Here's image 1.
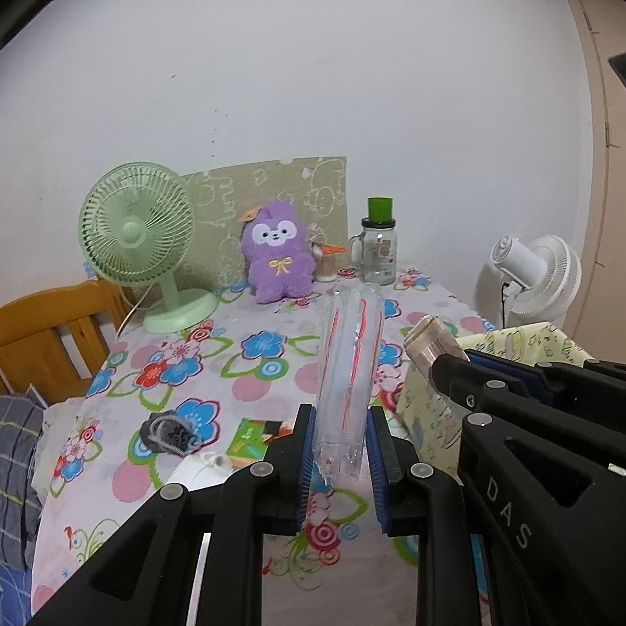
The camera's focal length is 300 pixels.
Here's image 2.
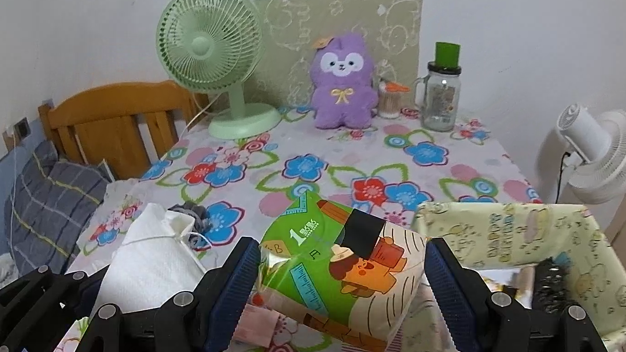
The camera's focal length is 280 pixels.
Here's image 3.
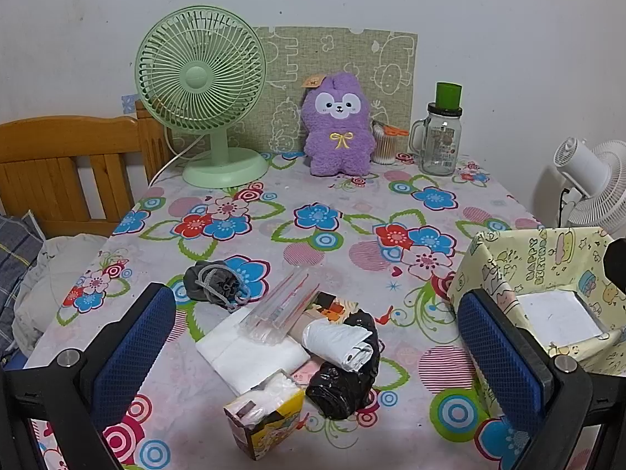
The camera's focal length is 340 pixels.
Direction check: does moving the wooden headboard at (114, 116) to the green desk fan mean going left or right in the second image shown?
right

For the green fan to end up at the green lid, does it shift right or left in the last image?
right

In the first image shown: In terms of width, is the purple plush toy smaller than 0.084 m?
no

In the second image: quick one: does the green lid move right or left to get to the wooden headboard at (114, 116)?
left

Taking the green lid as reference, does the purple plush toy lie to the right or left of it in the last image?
left

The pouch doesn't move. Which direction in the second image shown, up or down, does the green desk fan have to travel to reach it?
down

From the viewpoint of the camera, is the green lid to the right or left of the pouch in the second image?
right

